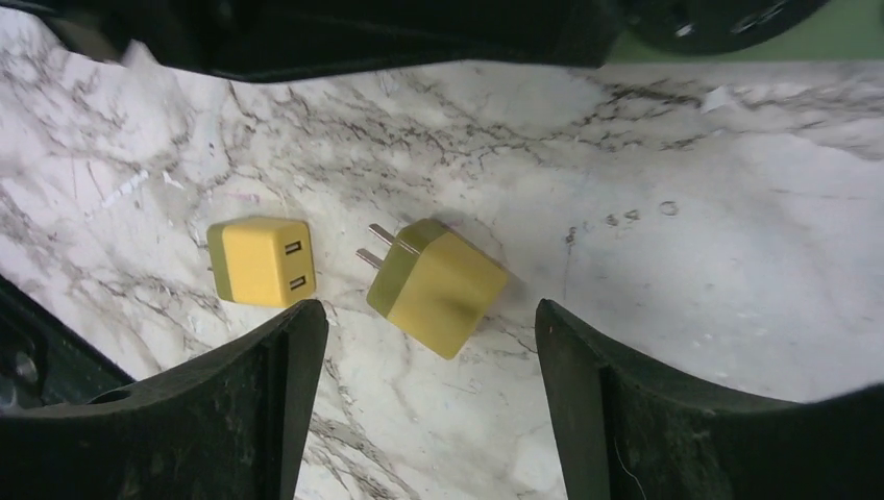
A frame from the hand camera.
| the yellow cube plug at column 436, row 286 from gripper fingertips | 2.6 centimetres |
